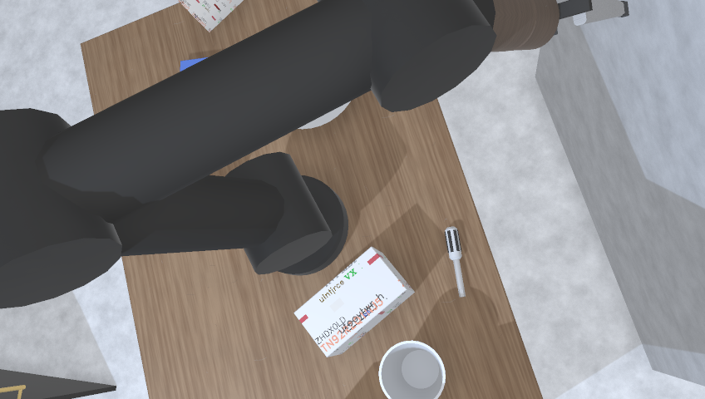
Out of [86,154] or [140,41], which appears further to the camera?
[140,41]

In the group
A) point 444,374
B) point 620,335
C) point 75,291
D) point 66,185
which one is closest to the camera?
point 66,185

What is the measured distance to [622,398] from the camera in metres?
1.57

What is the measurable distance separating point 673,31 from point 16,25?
7.349 ft

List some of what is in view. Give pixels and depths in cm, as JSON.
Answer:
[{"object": "cup", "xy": [411, 371], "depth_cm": 78.6}, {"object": "screwdriver", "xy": [455, 255], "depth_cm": 78.9}, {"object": "box", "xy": [353, 302], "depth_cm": 74.4}]

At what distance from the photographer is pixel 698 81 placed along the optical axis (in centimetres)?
77.4

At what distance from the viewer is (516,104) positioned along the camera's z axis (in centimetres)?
177.6

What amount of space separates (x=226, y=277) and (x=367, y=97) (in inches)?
12.87

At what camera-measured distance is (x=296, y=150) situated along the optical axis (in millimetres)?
885

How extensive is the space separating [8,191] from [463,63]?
0.35 metres

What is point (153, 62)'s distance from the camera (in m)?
0.97

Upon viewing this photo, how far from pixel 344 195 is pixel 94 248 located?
449 mm

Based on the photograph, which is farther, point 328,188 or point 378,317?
point 328,188

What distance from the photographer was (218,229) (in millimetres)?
604

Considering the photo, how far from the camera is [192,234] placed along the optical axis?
1.886ft

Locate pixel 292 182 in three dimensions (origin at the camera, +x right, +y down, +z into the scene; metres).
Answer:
(-0.071, -0.020, 0.724)

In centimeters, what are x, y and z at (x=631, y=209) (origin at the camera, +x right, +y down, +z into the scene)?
(57.7, 2.0, 126.3)

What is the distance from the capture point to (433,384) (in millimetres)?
772
